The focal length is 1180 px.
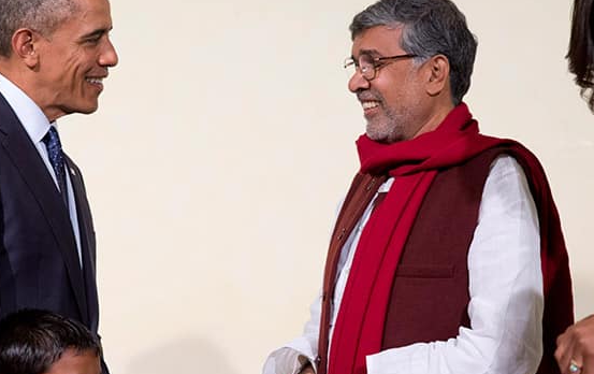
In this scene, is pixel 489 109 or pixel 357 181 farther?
pixel 489 109

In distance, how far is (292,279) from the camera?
12.6ft

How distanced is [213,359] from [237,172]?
2.02 feet

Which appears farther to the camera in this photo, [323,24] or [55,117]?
[323,24]

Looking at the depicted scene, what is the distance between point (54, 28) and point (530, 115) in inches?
71.8

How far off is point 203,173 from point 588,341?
2406 millimetres

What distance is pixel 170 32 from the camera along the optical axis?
3924 mm

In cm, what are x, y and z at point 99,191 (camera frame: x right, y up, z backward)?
(-65, -2, -388)

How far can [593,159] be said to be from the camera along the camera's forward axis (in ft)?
12.6

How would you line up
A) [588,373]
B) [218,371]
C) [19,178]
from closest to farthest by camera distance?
[588,373]
[19,178]
[218,371]

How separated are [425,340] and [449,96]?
0.57 metres

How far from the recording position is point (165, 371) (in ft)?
12.5

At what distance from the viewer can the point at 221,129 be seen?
3.89m

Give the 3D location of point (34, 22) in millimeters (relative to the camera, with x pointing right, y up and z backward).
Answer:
(-566, 356, -2584)

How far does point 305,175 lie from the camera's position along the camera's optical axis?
388cm

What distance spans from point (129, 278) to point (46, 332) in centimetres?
174

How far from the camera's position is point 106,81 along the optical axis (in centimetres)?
389

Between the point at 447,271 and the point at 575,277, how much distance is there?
62.4 inches

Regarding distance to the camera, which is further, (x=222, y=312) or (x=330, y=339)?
(x=222, y=312)

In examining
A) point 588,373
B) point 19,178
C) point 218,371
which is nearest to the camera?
point 588,373

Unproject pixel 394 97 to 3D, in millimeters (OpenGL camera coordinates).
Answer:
(211, 193, -2545)

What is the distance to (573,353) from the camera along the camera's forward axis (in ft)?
5.28

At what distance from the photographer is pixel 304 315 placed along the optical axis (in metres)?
3.82
